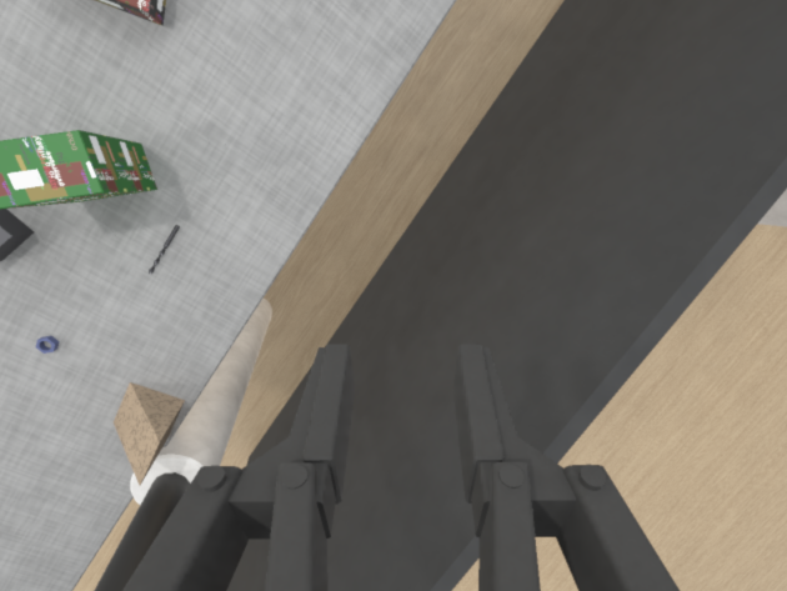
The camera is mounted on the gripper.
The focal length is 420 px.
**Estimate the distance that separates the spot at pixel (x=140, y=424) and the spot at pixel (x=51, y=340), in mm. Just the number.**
127

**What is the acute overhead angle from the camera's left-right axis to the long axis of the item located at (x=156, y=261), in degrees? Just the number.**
55

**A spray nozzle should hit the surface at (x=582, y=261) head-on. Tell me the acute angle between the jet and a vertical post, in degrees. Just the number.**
90

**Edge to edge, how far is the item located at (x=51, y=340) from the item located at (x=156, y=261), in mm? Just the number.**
123

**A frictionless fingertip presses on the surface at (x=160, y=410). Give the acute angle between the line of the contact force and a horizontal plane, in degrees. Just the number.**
0

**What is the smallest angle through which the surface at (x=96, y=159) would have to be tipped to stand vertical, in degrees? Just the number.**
1

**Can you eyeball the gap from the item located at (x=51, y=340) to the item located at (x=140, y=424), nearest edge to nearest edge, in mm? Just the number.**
76

